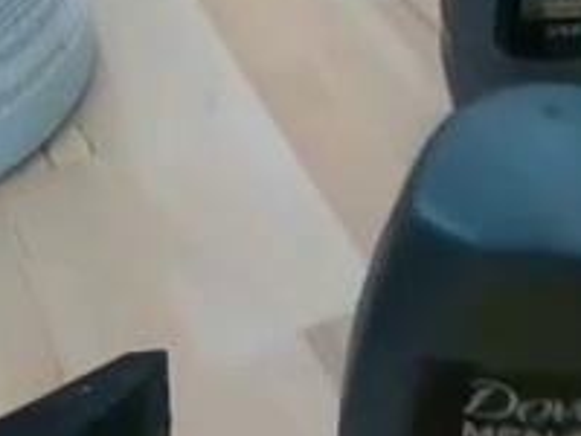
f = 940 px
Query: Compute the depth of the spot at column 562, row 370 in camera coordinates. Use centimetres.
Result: 10
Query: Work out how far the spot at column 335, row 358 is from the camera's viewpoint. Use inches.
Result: 8
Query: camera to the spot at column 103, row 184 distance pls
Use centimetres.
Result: 24
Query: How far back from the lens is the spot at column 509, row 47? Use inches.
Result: 8
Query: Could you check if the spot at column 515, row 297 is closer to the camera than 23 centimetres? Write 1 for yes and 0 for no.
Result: 1
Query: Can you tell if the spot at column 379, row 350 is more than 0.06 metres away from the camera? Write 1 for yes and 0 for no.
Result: 1
